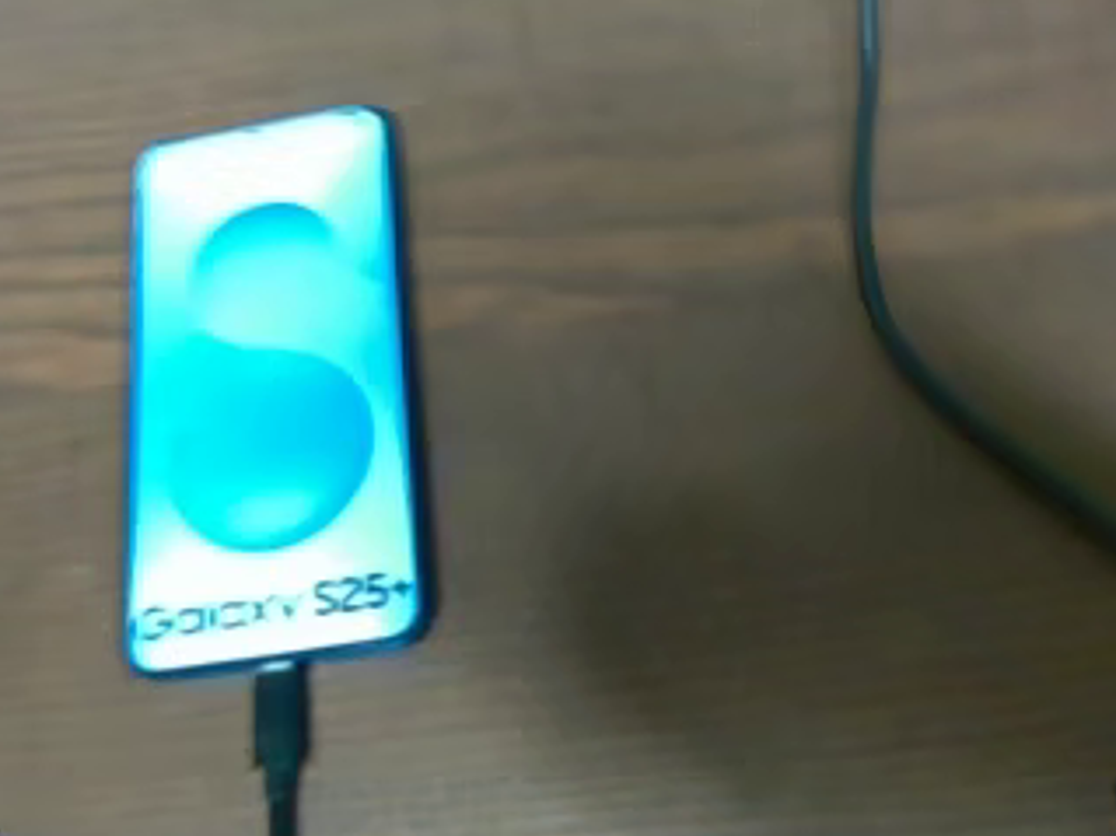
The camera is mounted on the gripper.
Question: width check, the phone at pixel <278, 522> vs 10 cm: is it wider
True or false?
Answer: false

